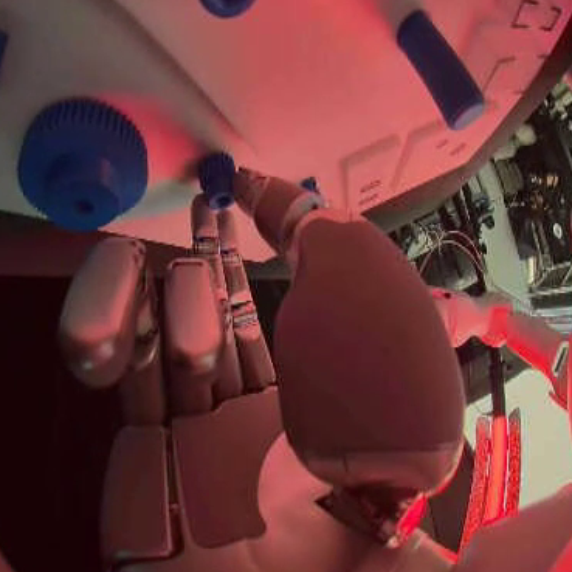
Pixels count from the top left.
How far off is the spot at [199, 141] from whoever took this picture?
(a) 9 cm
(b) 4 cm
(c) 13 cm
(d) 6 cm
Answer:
a
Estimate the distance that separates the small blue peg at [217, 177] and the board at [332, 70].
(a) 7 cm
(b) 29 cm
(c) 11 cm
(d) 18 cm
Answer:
a
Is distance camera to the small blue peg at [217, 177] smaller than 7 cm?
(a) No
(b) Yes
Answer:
a
